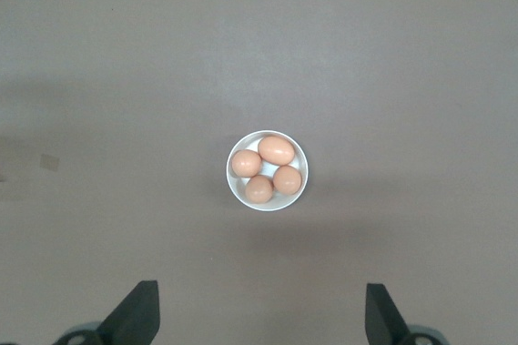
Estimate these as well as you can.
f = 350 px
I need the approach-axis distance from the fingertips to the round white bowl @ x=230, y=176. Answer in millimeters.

Ignoring sideways offset, the round white bowl is ahead of the fingertips along the approach axis by 361 mm.

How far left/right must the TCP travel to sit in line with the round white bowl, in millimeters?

The TCP must translate sideways to align with the round white bowl, by 72 mm to the left.

